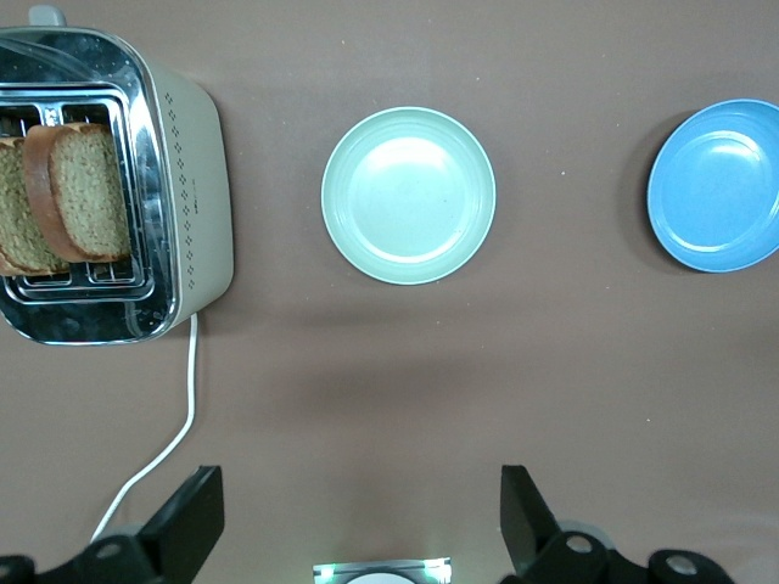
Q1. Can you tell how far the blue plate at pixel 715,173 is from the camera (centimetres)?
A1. 56.0 centimeters

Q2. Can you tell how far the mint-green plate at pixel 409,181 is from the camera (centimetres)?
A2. 55.2 centimeters

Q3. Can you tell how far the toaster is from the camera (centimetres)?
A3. 35.2 centimeters

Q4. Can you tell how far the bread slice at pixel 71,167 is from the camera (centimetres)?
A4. 34.5 centimeters

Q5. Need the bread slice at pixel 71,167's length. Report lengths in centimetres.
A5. 10.2 centimeters

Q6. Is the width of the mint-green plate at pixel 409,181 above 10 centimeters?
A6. yes

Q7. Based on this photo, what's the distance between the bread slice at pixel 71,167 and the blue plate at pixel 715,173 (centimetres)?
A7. 66.2 centimeters

